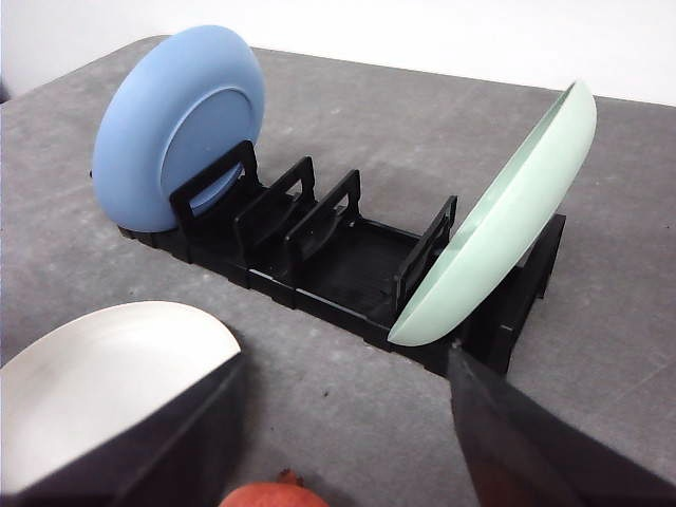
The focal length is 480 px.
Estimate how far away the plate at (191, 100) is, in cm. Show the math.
True size ≈ 18.1 cm
Opposite edges: (100, 204), (248, 46)
Apparent size = sqrt((248 - 100)^2 + (204 - 46)^2) = 216 px
Depth = focal length * true size / apparent size = 480 * 18.1 / 216 = 40.2 cm
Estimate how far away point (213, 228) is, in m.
0.47
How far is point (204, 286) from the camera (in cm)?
43.7
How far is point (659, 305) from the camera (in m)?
0.38
